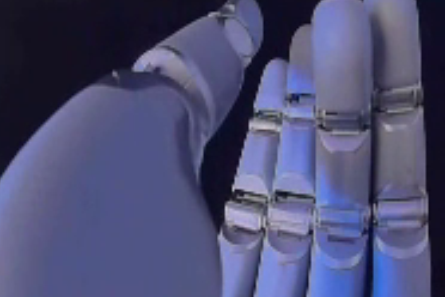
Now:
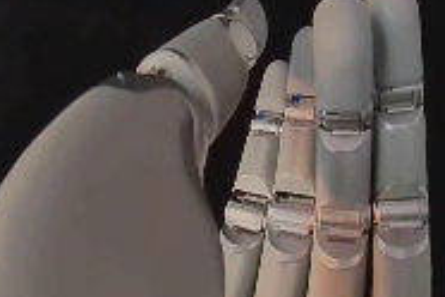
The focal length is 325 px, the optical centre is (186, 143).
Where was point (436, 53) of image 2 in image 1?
[441, 14]
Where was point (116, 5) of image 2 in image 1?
out of view
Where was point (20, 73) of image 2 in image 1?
[26, 60]
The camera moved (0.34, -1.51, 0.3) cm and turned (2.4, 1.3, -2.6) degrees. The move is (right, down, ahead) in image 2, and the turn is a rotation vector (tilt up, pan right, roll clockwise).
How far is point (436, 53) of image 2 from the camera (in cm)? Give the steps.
Same point in image 1: (441, 14)
Lens distortion: too large to triangulate
Depth by eye ≈ 45.2 cm
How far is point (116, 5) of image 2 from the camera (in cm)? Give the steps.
Same point in image 1: out of view, so can't triangulate
Depth by eye ≈ 72.1 cm
